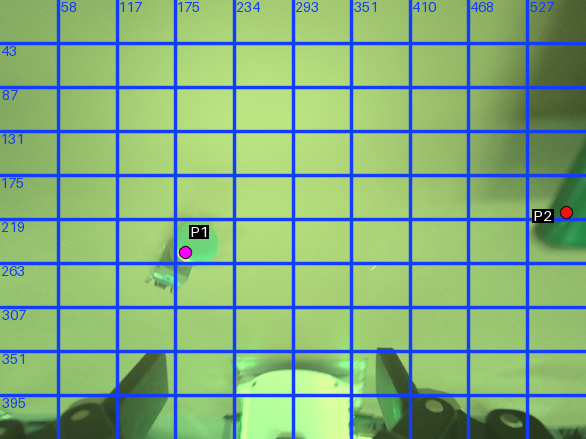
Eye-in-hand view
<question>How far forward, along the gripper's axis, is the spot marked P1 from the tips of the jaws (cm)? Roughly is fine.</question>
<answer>About 12cm.</answer>
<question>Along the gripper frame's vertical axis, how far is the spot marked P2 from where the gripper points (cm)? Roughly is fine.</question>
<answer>7cm up.</answer>
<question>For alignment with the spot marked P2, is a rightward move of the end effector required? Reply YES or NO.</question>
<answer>YES.</answer>
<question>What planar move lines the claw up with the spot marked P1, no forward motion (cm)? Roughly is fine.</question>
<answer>8cm to the left / 3cm up.</answer>
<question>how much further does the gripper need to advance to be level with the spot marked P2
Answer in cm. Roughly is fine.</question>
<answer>About 5cm.</answer>
